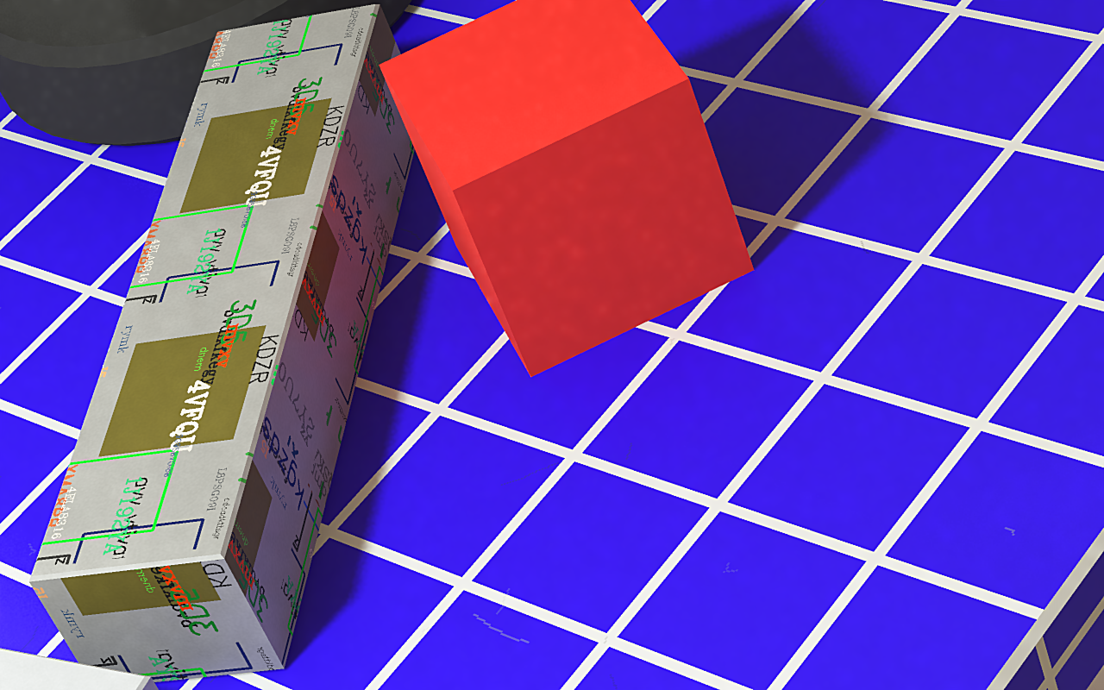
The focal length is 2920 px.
Q: How far is the block located at column 569, row 171 from where the picture was taken? No need to be exact.
A: The block located at column 569, row 171 has a depth from the camera of 65 centimeters.
Q: please estimate depth for the box located at column 234, row 360
No need to be exact.
A: From the lens, the box located at column 234, row 360 is about 66 centimeters away.
Q: How far is the box located at column 234, row 360 away from the spot at pixel column 117, row 585? No need to be exact.
A: The distance from the box located at column 234, row 360 to the spot at pixel column 117, row 585 is 6 centimeters.
Q: How far is it from the spot at pixel column 239, row 128 over to the block located at column 569, row 171? No need to be exact.
A: Taking depth into account, the spot at pixel column 239, row 128 and the block located at column 569, row 171 are 11 centimeters apart.
Q: Would you say the spot at pixel column 117, row 585 sits under 29 centimeters away from the camera? Yes or no?
A: No
Q: Determine whether the spot at pixel column 794, row 628 is positioned at a distance of less than 40 centimeters from the camera. Yes or no?
A: No
Q: Camera-to-spot at pixel column 239, row 128 range? No need to be exact.
A: The distance between the lens and the spot at pixel column 239, row 128 is 73 centimeters.
